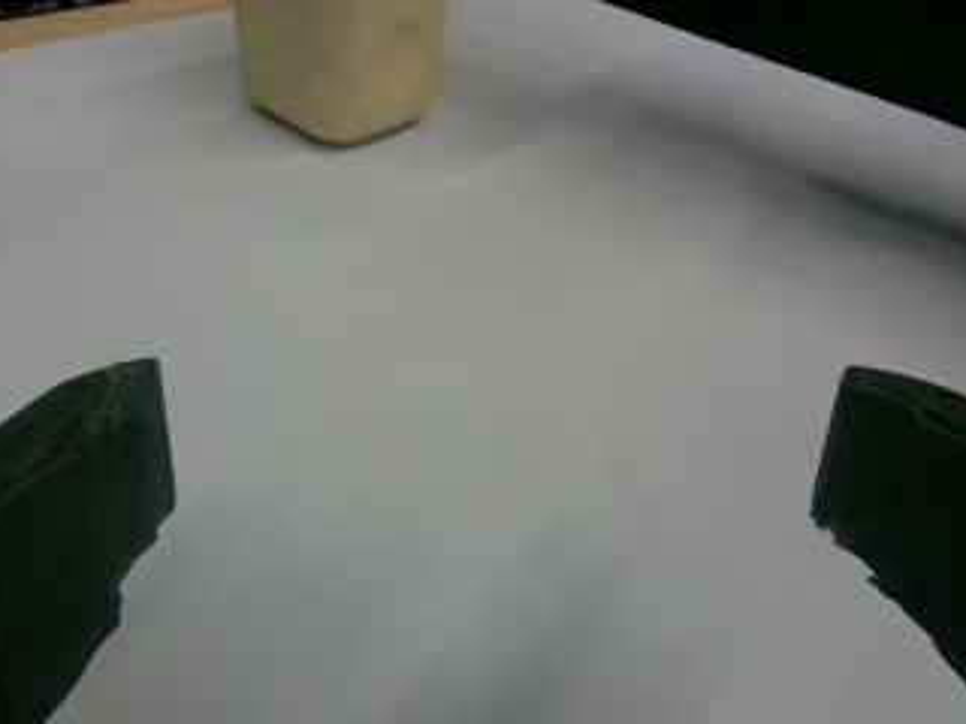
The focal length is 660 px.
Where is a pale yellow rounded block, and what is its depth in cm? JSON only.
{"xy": [339, 55], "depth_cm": 28.8}
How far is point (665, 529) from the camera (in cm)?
19.2
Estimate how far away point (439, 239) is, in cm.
28.2
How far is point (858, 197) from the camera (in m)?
0.369
